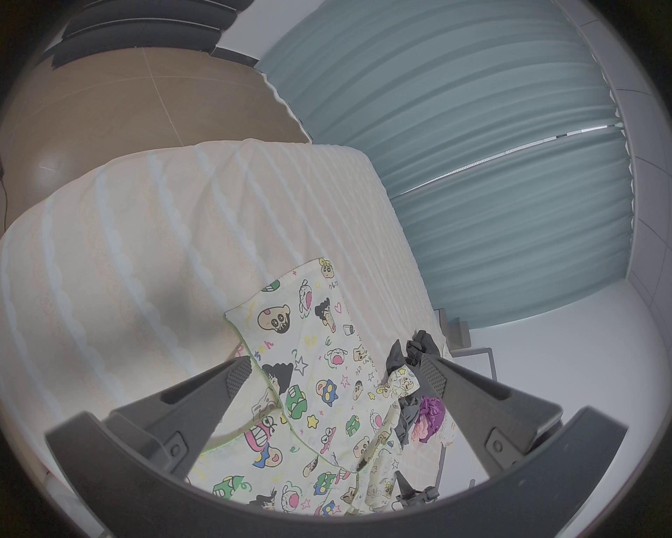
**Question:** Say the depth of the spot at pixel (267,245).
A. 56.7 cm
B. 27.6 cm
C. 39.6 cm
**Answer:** B.

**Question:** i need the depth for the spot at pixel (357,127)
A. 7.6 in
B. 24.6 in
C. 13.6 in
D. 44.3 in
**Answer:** D.

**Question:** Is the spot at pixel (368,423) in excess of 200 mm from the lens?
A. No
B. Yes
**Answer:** B.

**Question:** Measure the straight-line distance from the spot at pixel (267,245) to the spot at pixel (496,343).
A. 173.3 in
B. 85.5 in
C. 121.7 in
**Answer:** B.

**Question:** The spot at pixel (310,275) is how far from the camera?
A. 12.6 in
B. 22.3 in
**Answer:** A.

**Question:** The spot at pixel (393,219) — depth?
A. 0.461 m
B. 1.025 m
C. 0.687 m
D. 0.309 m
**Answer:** B.

